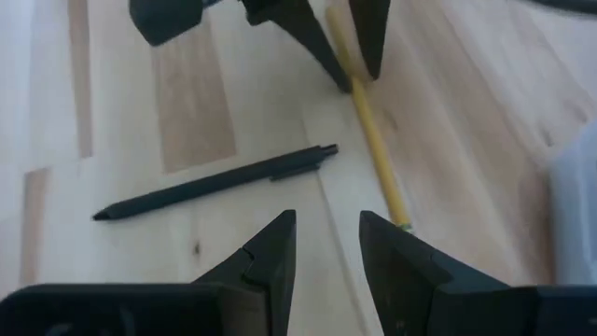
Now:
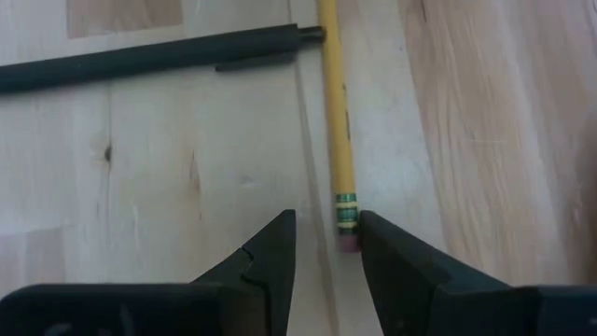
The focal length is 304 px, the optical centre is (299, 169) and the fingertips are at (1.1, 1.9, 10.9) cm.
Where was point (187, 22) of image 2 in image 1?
[243, 153]
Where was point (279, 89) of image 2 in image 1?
[311, 188]
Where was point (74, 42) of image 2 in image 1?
[167, 177]
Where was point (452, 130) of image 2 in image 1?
[429, 198]
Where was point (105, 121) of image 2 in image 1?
[192, 227]
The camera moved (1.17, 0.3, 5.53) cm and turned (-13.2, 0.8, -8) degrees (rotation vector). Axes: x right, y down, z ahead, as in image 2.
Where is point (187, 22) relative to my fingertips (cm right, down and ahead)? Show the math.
Match in image 1: (243, 153)
Lens distortion: small
Without the rotation = (243, 153) rotated by (13.2, -0.8, 8) degrees = (244, 72)
Parallax in x = 244 − 187 = 57 px
Pixels from centre = 244 − 299 = -55 px
Depth = (focal length × move right − pixels from centre × move ahead) / parallax = (304 × 1.17 − (-55) × 5.53) / 57 = (355.68 − (-304.15)) / 57 = 659.83 / 57 = 11.6 cm
Right of the camera = (x − centre x) × depth / focal length = (187 − 299) × 11.6 / 304 = -4.3 cm
Down from the camera = (y − centre y) × depth / focal length = (22 − 169) × 11.6 / 304 = -5.6 cm
From the fingertips = (right, down, depth) − fingertips = (-4.3, -5.6, 11.6) − (1.1, 1.9, 10.9) = (-5.4, -7.5, 0.7) cm
Would closing now pinch that exact spot? no
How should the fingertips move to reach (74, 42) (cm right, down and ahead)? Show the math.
Match in image 1: (167, 177)
Lens distortion: small
Without the rotation = (167, 177) rotated by (13.2, -0.8, 8) degrees = (163, 86)
Parallax in x = 163 − 74 = 89 px
Pixels from centre = 163 − 299 = -136 px
Depth = (focal length × move right − pixels from centre × move ahead) / parallax = (304 × 1.17 − (-136) × 5.53) / 89 = (355.68 − (-752.08)) / 89 = 1107.76 / 89 = 12.4 cm
Right of the camera ≈ -9.3 cm
Down from the camera ≈ -5.3 cm
From the fingertips = (right, down, depth) − fingertips = (-9.3, -5.3, 12.4) − (1.1, 1.9, 10.9) = (-10.4, -7.2, 1.5) cm
Would closing now pinch that exact spot? no
